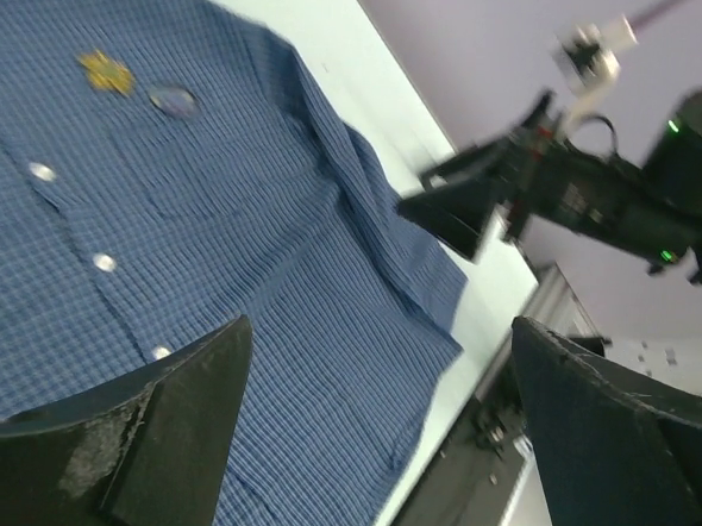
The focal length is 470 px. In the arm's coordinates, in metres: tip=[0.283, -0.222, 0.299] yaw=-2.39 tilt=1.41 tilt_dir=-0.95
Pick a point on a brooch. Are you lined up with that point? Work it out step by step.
Brooch: pixel (107, 70)
Going straight down, the gripper lands at: (149, 432)
Error right in the image ≈ -0.106 m
Error up in the image ≈ 0.306 m
Image right, in the arm's axes = (cos(yaw), sin(yaw)) = (cos(-2.39), sin(-2.39)) = (-0.731, -0.683)
Image up, in the arm's axes = (-sin(yaw), cos(yaw)) = (0.683, -0.731)
Move = error right × image right + error up × image up = -0.106 × (-0.731, -0.683) + 0.306 × (0.683, -0.731) = (0.286, -0.151) m
New position = tip + move = (0.283, -0.222) + (0.286, -0.151) = (0.569, -0.373) m
Length of the move = √(0.286² + (-0.151)²) = 0.323 m
Lined up (within 0.02 m)? 0.323 ≥ 0.02, so no
